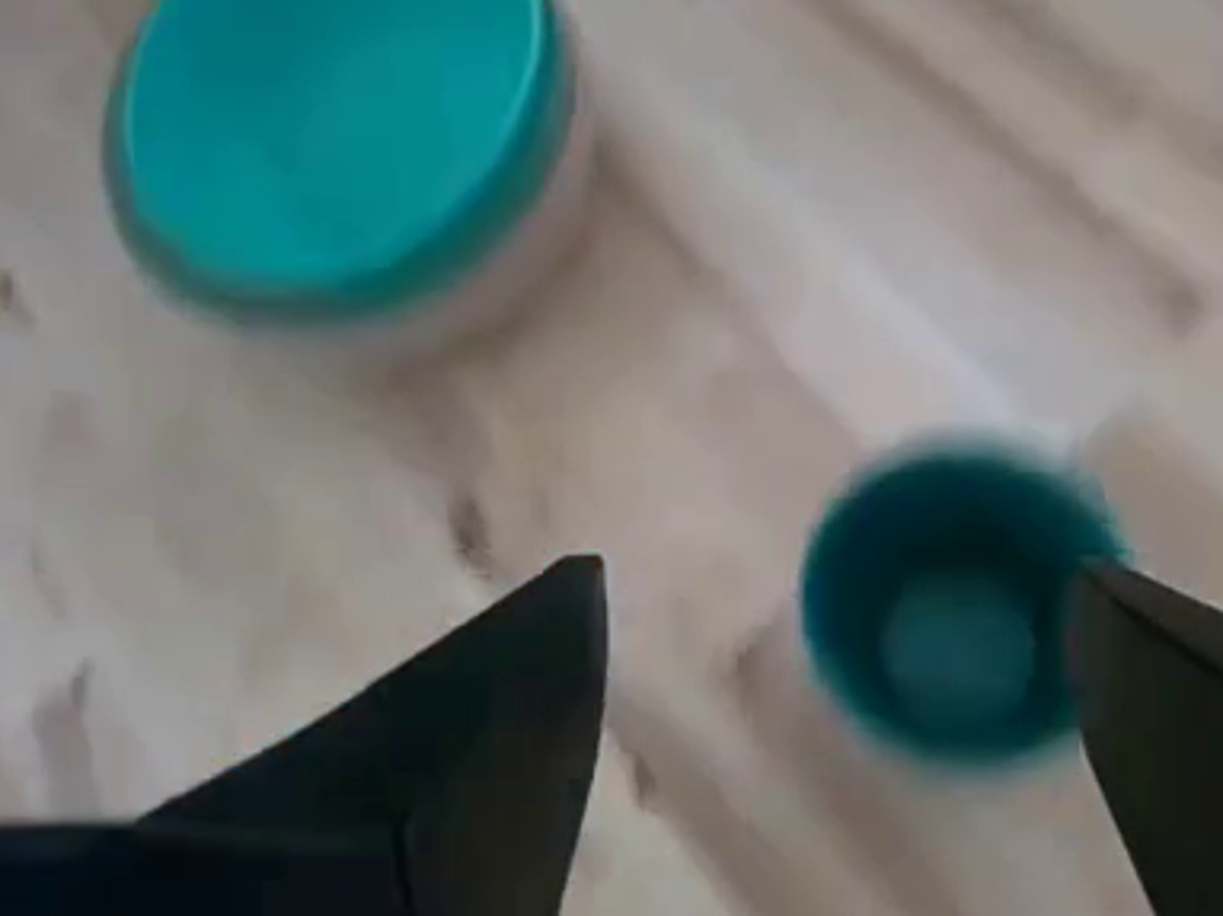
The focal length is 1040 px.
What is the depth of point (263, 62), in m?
0.345
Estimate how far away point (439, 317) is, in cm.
34.2
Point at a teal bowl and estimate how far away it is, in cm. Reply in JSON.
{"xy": [340, 100], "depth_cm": 34.7}
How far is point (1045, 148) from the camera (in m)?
0.386
